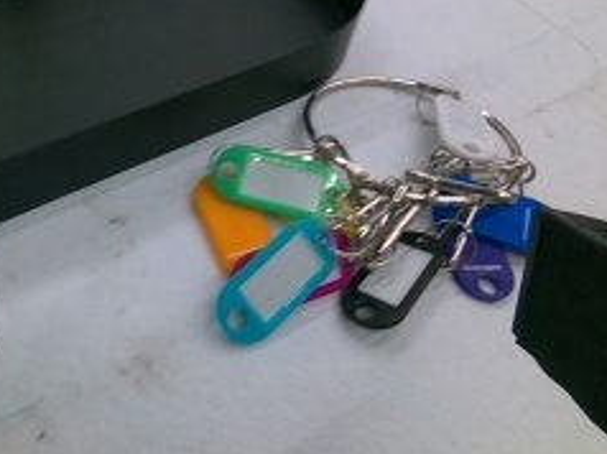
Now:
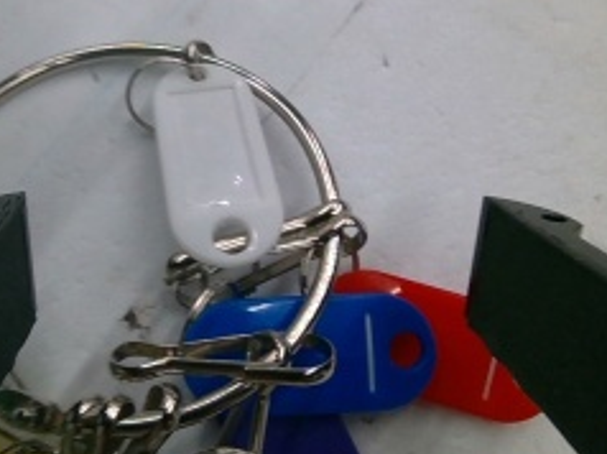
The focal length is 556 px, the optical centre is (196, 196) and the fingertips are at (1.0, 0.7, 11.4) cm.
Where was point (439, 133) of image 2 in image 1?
[576, 171]
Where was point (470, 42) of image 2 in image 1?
[600, 143]
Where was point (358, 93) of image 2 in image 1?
[534, 141]
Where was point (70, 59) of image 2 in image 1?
[386, 81]
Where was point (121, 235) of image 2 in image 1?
[400, 152]
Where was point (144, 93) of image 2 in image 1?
[424, 104]
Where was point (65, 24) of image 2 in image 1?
[384, 68]
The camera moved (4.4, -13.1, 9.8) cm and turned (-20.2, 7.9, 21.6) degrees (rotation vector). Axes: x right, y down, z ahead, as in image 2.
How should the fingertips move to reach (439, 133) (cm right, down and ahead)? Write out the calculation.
Match in image 1: (576, 171)
Lens distortion: small
Corrected for the turn = (576, 171) rotated by (20.2, -7.9, -21.6) degrees = (438, -158)
Parallax in y = -158 - 133 = -291 px
Pixels from centre = -158 - 196 = -354 px
Depth = (focal length × move down - pixels from centre × move ahead) / parallax = (556 × (-13.1) - (-354) × 9.8) / (-291) = (-7283.6 - (-3469.2)) / (-291) = -3814.4 / (-291) = 13.1 cm
Right of the camera = (x - centre x) × depth / focal length = (439 - 196) × 13.1 / 556 = 5.7 cm
Down from the camera = (y - centre y) × depth / focal length = (133 - 196) × 13.1 / 556 = -1.5 cm
Offset = (right, down, depth) - fingertips = (5.7, -1.5, 13.1) - (1.0, 0.7, 11.4) = (4.7, -2.2, 1.7) cm
Is that point where the fingertips would close? no
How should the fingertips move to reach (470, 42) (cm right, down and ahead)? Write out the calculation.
Match in image 1: (600, 143)
Lens distortion: small
Corrected for the turn = (600, 143) rotated by (20.2, -7.9, -21.6) degrees = (456, -200)
Parallax in y = -200 - 42 = -242 px
Pixels from centre = -200 - 196 = -396 px
Depth = (focal length × move down - pixels from centre × move ahead) / parallax = (556 × (-13.1) - (-396) × 9.8) / (-242) = (-7283.6 - (-3880.8)) / (-242) = -3402.8 / (-242) = 14.1 cm
Right of the camera = (x - centre x) × depth / focal length = (470 - 196) × 14.1 / 556 = 6.9 cm
Down from the camera = (y - centre y) × depth / focal length = (42 - 196) × 14.1 / 556 = -3.9 cm
Offset = (right, down, depth) - fingertips = (6.9, -3.9, 14.1) - (1.0, 0.7, 11.4) = (5.9, -4.6, 2.7) cm
Is that point where the fingertips would close? no
